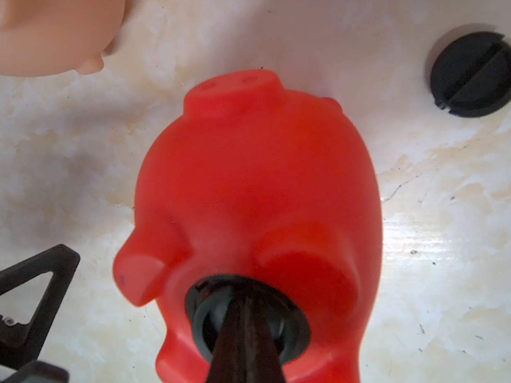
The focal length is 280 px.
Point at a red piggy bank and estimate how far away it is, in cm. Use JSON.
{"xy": [256, 199], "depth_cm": 8.3}
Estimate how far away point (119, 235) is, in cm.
23.4
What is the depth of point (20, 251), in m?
0.278
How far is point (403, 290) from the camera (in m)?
0.173
